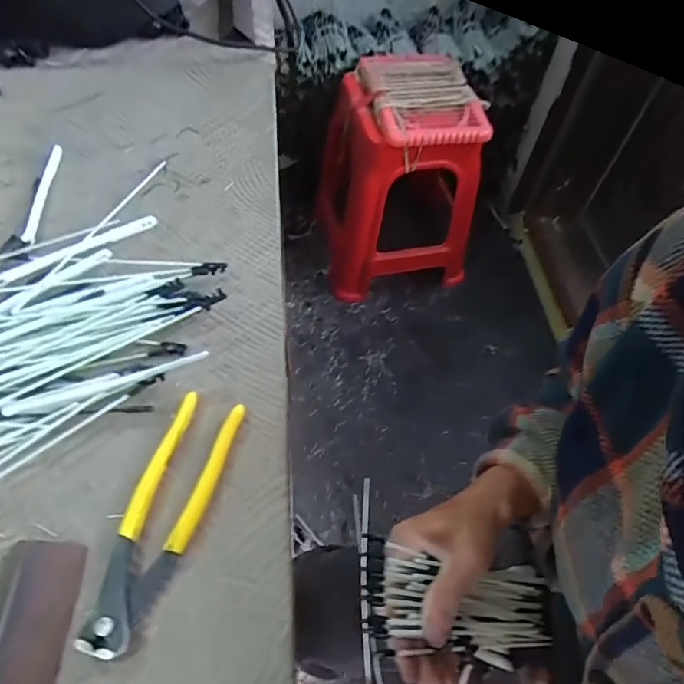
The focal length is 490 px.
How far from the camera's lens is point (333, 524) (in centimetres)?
109.5

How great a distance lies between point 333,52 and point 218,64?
91.7 centimetres

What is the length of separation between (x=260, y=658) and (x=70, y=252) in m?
0.356

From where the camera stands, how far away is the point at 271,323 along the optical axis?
41.9 centimetres

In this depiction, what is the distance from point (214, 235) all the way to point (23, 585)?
1.038ft

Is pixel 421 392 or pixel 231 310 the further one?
pixel 421 392

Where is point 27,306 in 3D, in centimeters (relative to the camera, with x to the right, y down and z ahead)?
(-25.0, -2.8, 39.4)

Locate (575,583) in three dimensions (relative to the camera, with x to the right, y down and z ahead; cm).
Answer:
(15.3, 15.8, 32.4)

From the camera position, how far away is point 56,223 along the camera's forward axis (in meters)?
0.485

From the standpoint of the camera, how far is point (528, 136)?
1.395 meters

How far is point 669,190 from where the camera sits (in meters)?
1.124

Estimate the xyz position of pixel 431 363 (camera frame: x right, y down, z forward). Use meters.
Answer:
(0.241, 0.059, 1.333)

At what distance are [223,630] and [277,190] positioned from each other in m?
0.398

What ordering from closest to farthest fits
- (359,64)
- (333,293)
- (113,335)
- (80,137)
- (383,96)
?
(113,335) → (80,137) → (383,96) → (359,64) → (333,293)

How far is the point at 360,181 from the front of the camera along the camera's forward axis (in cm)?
109.4

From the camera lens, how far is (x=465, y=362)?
134.0cm

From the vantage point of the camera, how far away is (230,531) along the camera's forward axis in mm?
323

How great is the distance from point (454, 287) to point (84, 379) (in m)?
1.242

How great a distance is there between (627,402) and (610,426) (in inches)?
0.79

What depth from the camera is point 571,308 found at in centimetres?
160.8

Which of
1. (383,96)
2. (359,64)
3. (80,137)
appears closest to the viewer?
(80,137)

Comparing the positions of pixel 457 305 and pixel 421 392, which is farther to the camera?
pixel 457 305

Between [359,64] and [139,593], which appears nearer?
[139,593]
